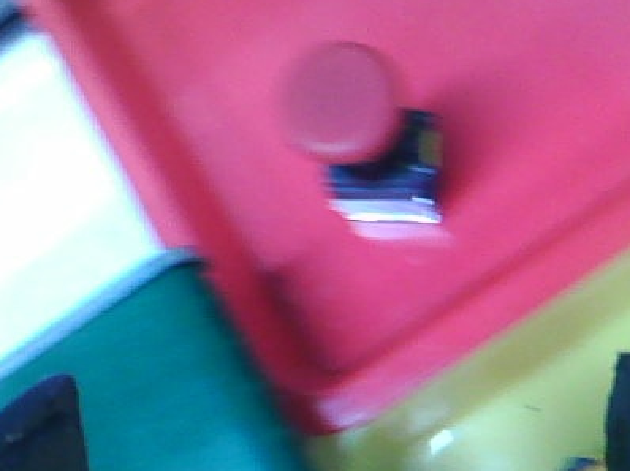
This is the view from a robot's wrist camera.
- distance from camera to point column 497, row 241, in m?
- 0.282 m.
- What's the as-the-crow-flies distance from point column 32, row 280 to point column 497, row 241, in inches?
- 7.7 in.
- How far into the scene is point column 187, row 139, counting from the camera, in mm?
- 331 mm.
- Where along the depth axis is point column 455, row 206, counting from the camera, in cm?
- 29.0 cm.
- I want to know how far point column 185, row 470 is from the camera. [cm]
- 22.1 cm.
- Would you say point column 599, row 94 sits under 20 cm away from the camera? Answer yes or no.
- No.
